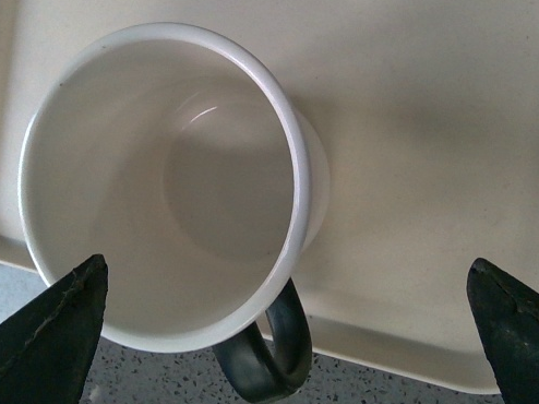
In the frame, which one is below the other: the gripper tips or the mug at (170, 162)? The gripper tips.
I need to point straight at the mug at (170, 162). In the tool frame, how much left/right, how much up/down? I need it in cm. 4.9 cm left; 3.4 cm down.
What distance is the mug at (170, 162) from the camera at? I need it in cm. 21.6 cm.
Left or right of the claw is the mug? Left.
